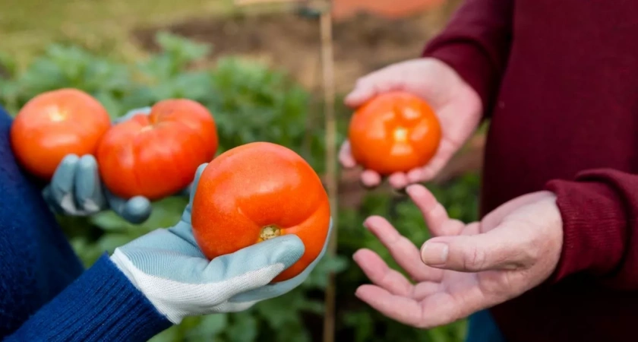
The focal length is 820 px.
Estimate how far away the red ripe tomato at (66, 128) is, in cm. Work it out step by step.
Endpoints: (15, 156), (103, 107)
Real size: about 7.8 cm
Size in the image = sqrt((103 - 15)^2 + (156 - 107)^2) = 101 px
Depth = focal length * real size / size in the image = 820 * 7.8 / 101 = 63.3 cm
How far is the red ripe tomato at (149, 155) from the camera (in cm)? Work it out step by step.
Endpoints: (97, 149), (217, 149)
Real size: about 9.2 cm
Size in the image = 217 - 97 = 120 px
Depth = focal length * real size / size in the image = 820 * 9.2 / 120 = 62.9 cm
